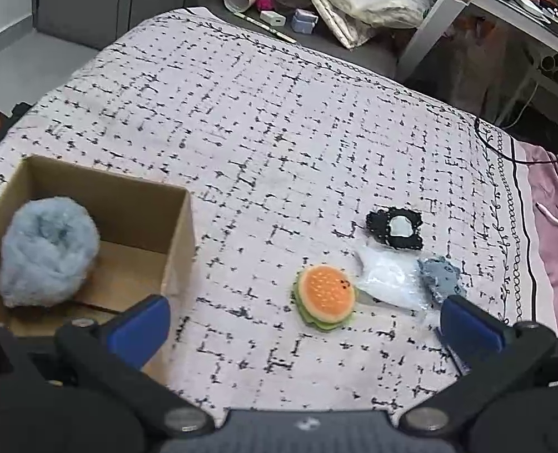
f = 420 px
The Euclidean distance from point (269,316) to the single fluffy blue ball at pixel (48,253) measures 20 centimeters.
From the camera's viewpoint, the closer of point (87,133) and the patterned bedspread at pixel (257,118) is point (87,133).
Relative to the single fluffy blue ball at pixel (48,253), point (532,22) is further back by 28 centimeters.
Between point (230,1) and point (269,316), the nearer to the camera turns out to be point (269,316).
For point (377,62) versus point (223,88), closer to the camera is point (223,88).
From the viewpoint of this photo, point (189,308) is 35 centimeters away.
